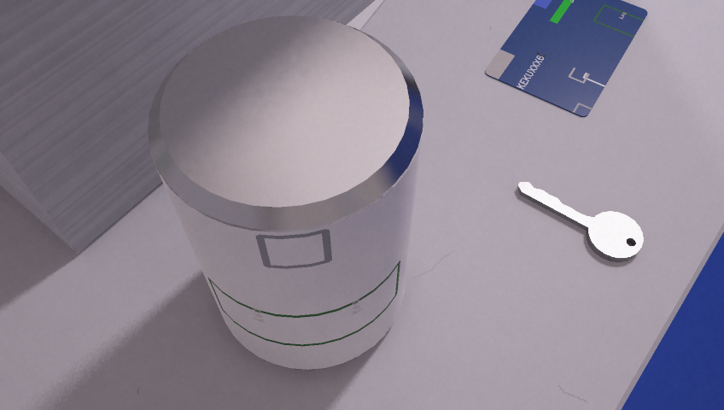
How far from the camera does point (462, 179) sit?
299 millimetres

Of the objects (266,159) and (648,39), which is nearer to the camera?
(266,159)

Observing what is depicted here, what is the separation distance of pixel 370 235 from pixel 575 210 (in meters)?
0.138

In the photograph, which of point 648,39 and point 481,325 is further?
point 648,39

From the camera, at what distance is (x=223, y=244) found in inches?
6.92

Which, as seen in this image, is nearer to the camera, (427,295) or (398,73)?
(398,73)

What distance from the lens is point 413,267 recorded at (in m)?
0.276

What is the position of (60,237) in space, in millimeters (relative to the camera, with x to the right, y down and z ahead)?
(-125, 14, 280)

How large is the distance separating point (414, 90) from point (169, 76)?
6.7cm

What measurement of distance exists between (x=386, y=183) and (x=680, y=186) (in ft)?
0.607

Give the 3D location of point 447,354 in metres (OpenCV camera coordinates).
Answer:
(0.032, 0.057, 0.256)

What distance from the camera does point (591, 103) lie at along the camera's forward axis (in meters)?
0.321

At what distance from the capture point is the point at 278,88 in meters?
0.182

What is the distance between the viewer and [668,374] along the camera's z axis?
1.065 metres

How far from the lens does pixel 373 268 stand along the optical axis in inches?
7.80

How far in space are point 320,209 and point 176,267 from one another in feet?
0.437

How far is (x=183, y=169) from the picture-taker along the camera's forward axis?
0.549 ft
